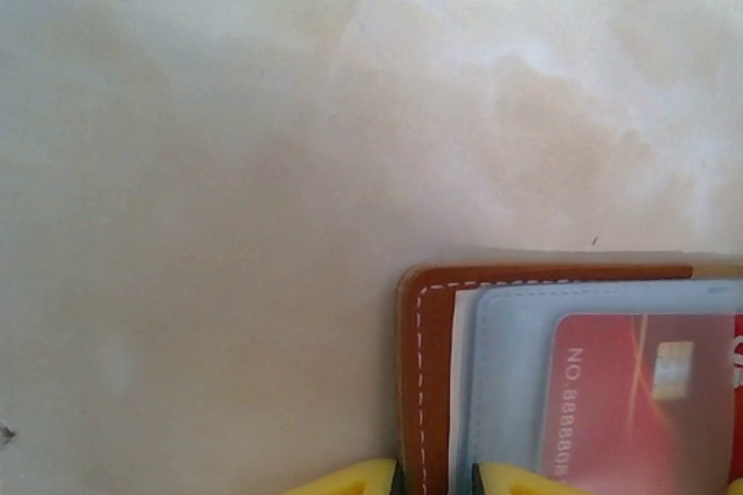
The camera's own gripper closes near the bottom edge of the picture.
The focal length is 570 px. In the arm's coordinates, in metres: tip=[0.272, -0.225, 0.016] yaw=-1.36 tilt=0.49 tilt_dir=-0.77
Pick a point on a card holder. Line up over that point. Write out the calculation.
Card holder: pixel (427, 364)
Where the gripper would land: (439, 489)
Offset right in the picture ≈ -0.003 m
Offset up in the picture ≈ 0.023 m
Picture right, in the arm's axes = (cos(yaw), sin(yaw)) = (cos(-1.36), sin(-1.36)) = (0.209, -0.978)
Picture up, in the arm's axes = (-sin(yaw), cos(yaw)) = (0.978, 0.209)
Move = offset right × picture right + offset up × picture up = -0.003 × (0.209, -0.978) + 0.023 × (0.978, 0.209) = (0.022, 0.008) m
New position = tip + move = (0.272, -0.225) + (0.022, 0.008) = (0.294, -0.217) m
Distance to move = √(0.022² + 0.008²) = 0.023 m
Lined up to begin with (within 0.02 m)? 0.023 ≥ 0.02, so no
